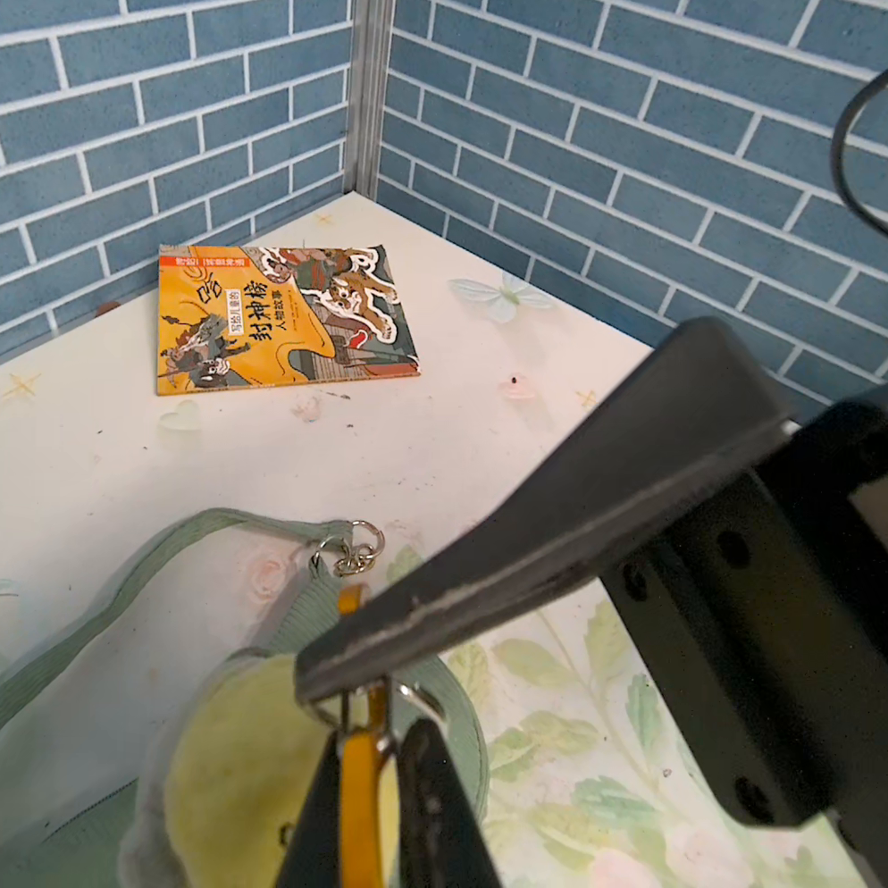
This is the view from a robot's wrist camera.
the picture book span (cm) ... 22.2
